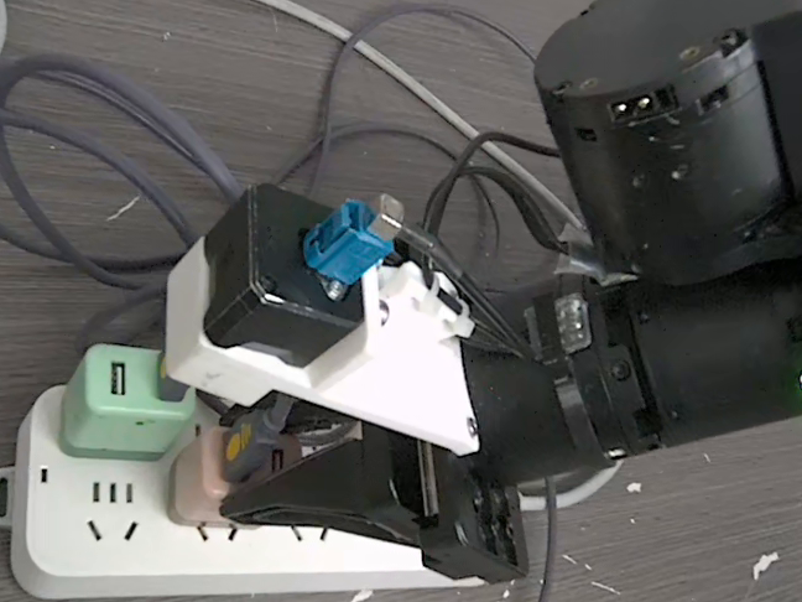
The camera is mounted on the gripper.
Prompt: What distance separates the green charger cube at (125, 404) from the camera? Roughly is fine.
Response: 30 centimeters.

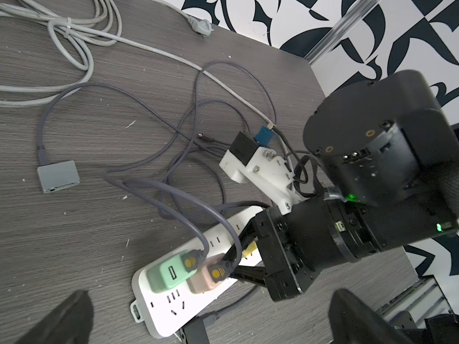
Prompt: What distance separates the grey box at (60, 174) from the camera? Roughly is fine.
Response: 30 centimeters.

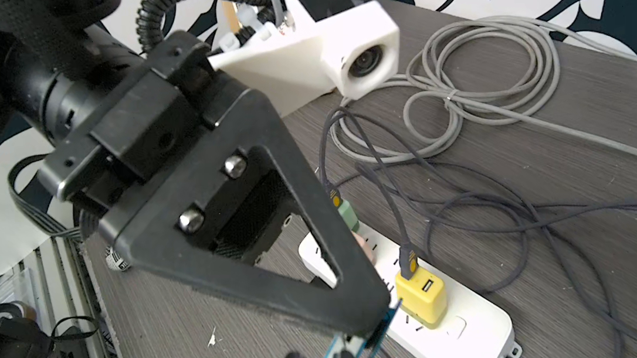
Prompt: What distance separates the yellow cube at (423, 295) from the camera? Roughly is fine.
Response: 33 centimeters.

